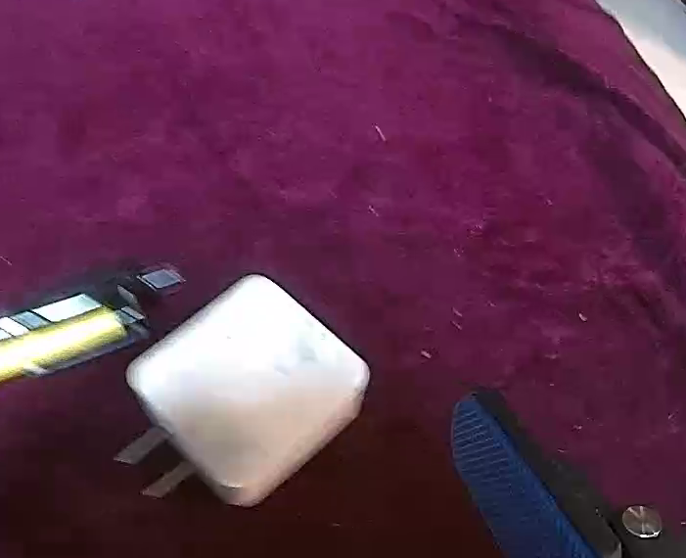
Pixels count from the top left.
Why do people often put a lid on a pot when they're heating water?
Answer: A lid keeps heat and steam in, so the water boils sooner.
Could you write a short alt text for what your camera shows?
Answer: A white plug-in adapter lies on a purple cloth beside a partly visible yellow and black item.
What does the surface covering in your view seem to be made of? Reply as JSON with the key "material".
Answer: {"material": "soft, velvety fabric"}
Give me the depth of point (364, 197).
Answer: Approx. 22.2cm
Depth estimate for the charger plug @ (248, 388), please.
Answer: Approx. 14.5cm
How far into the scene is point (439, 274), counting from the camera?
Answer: Approx. 20.5cm
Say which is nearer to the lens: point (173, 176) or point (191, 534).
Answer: Point (191, 534)
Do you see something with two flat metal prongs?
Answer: Yes, near the bottom left.
